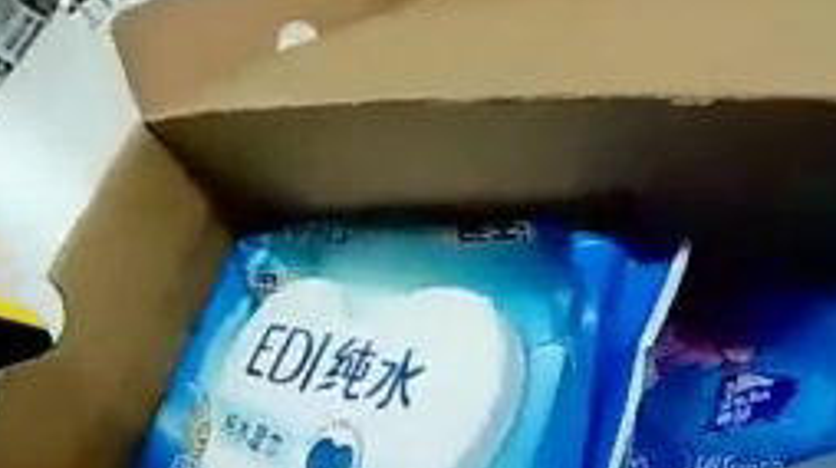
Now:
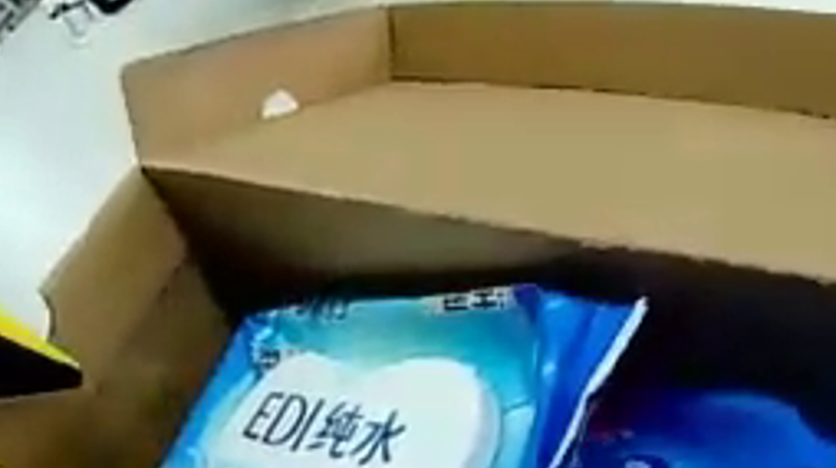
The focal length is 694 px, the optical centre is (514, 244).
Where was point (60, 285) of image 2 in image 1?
[69, 262]
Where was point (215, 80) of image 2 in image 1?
[217, 18]
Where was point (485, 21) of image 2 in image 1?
out of view
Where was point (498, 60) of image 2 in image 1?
out of view
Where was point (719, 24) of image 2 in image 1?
out of view
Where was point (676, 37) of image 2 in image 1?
out of view
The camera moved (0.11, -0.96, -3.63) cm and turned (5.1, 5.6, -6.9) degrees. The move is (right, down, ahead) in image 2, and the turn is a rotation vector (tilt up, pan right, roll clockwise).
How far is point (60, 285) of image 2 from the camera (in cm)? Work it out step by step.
Match in image 1: (69, 262)
Lens distortion: too large to triangulate
Estimated depth ≈ 20.7 cm
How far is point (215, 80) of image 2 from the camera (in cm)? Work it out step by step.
Match in image 1: (217, 18)
Lens distortion: too large to triangulate
Estimated depth ≈ 26.1 cm
